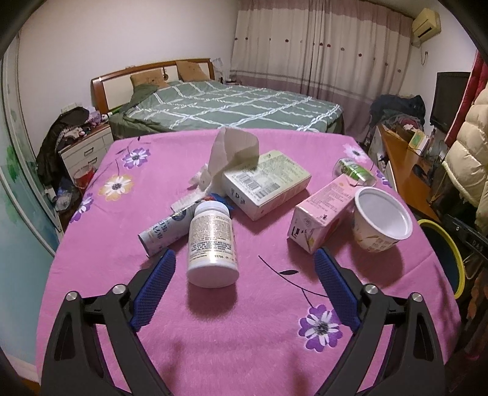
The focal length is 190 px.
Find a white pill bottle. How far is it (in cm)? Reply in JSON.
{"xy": [213, 244], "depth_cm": 15.7}
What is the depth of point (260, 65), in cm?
261.4
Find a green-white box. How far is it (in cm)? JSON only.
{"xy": [265, 183], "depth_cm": 24.5}
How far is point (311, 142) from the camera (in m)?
0.403
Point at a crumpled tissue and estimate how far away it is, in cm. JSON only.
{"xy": [235, 152], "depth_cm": 26.4}
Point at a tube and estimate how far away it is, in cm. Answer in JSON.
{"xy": [165, 231], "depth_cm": 18.0}
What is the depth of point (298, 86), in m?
2.522
